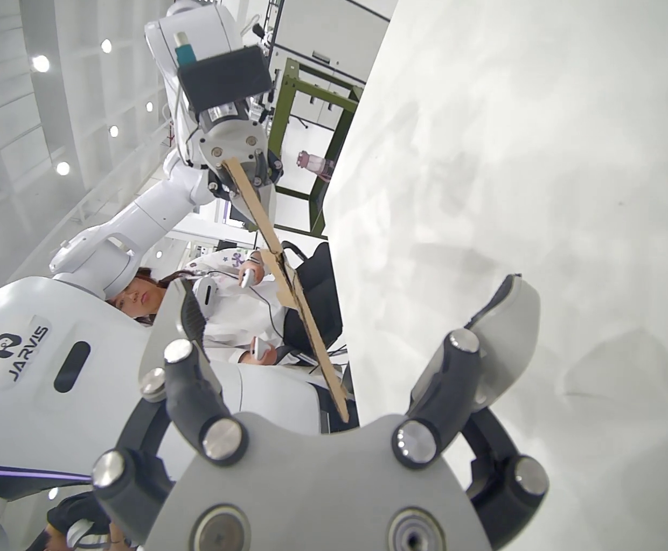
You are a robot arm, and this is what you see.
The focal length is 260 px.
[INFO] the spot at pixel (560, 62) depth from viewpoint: 169mm
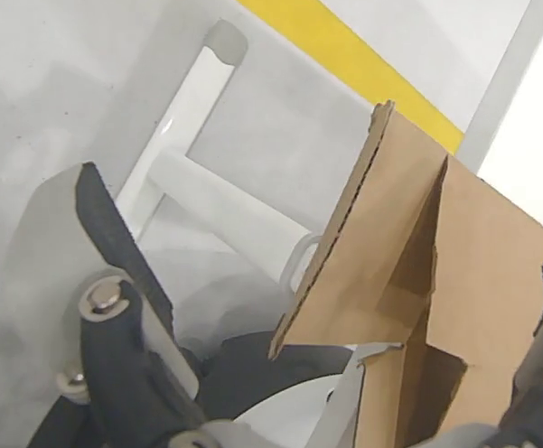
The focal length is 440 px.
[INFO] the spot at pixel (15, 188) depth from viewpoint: 648mm
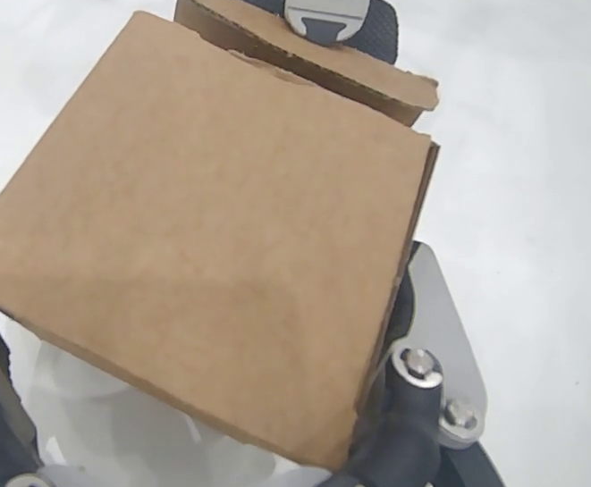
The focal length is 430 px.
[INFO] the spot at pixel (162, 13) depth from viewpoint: 204mm
